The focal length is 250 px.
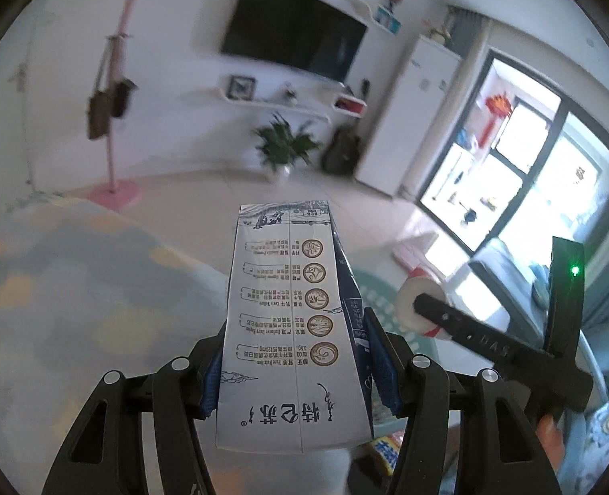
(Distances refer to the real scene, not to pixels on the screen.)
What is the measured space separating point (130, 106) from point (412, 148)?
7.568ft

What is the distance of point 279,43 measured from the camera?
1.220 meters

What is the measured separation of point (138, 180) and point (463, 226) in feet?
11.283

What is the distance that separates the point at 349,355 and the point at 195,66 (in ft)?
5.552

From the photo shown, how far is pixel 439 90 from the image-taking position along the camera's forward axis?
1620 millimetres

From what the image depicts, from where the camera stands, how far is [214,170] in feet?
5.732

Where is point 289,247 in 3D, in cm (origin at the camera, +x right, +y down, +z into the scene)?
(-0.8, 0.0, 12.5)

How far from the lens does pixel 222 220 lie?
4.453ft

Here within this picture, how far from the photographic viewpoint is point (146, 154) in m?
1.337

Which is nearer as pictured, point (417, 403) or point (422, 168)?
point (417, 403)

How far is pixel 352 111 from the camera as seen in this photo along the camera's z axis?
1873 mm

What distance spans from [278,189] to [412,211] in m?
1.474

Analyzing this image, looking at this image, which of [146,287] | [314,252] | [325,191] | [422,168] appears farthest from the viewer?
[422,168]

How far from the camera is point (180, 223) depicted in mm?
1227

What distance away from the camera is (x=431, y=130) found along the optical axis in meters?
2.033

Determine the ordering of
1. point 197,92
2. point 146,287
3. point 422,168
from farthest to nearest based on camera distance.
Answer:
point 422,168
point 197,92
point 146,287

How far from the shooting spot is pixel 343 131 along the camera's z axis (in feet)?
6.880

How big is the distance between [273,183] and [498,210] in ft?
9.324

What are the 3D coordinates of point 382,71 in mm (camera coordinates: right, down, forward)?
(741, -1665, 1807)

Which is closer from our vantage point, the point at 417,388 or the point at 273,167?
the point at 417,388

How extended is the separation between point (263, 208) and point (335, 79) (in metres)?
2.033

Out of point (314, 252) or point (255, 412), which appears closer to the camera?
point (255, 412)

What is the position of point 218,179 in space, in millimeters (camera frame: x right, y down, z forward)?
(-618, -493, 1670)
